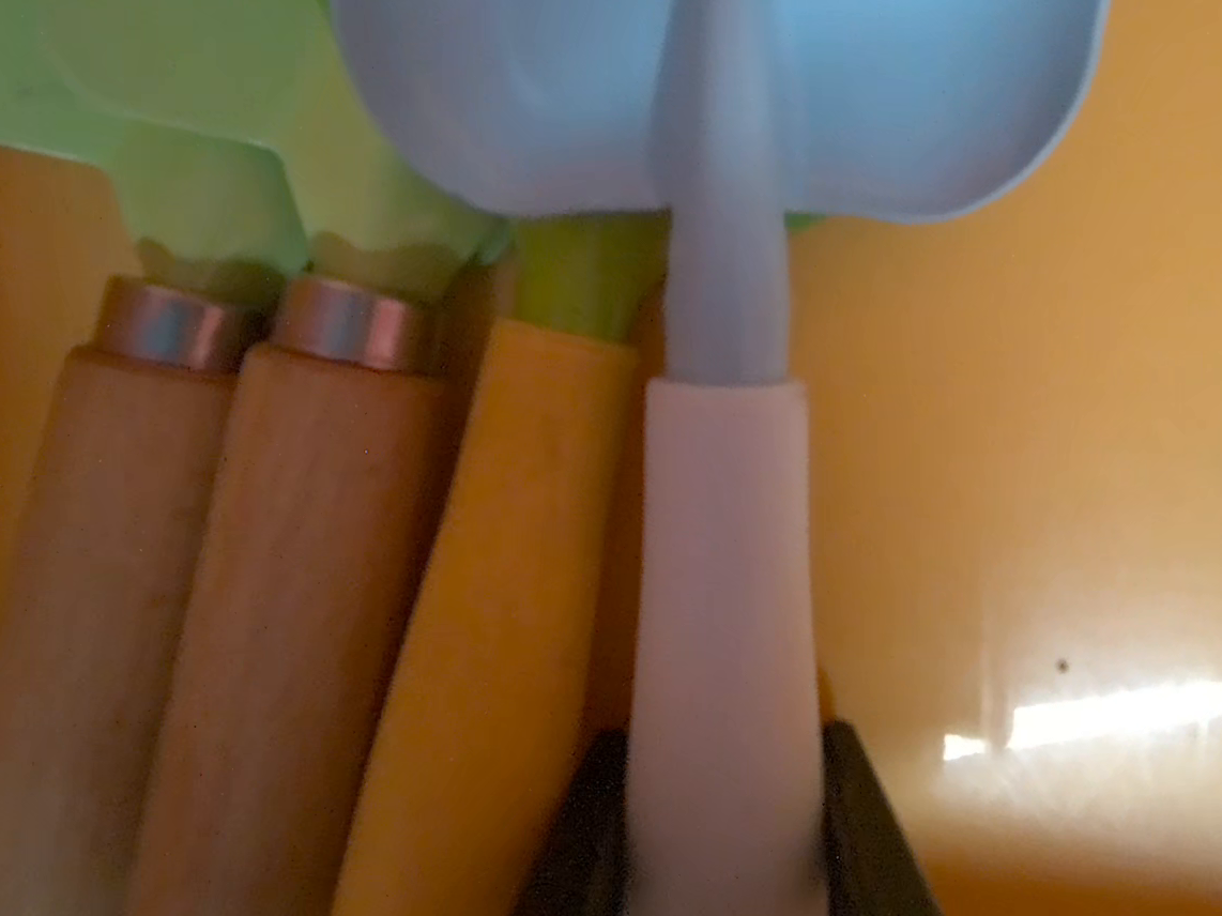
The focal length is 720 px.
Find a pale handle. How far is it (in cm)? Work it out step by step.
Position in the image: (752, 721)
Endpoints: (633, 699), (817, 702)
Size in pixels = sqrt((817 - 633)^2 + (702 - 699)^2) = 184 px
Physical size: about 1.9 cm
Depth = focal length * physical size / size in pixels = 720 * 1.9 / 184 = 7.4 cm
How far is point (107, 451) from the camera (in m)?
0.077
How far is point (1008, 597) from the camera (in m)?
0.092
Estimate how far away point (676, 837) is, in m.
0.070
